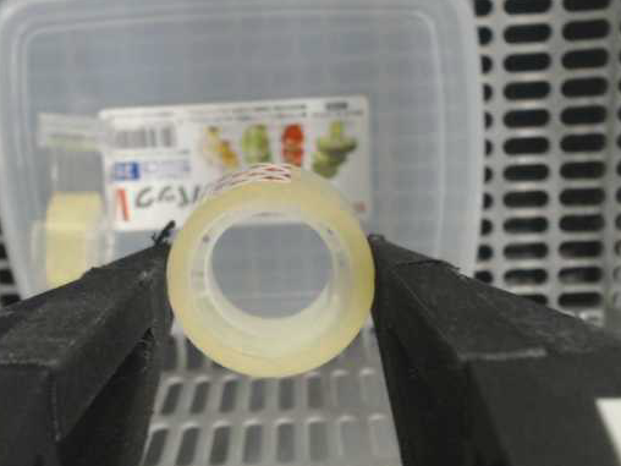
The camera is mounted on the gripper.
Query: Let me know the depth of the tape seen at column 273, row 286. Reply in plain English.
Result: The tape seen at column 273, row 286 is at a depth of 34.2 centimeters.
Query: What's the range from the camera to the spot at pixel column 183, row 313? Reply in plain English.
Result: From the lens, the spot at pixel column 183, row 313 is about 15.8 centimeters away.
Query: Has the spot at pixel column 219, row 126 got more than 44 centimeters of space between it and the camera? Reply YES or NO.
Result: NO.
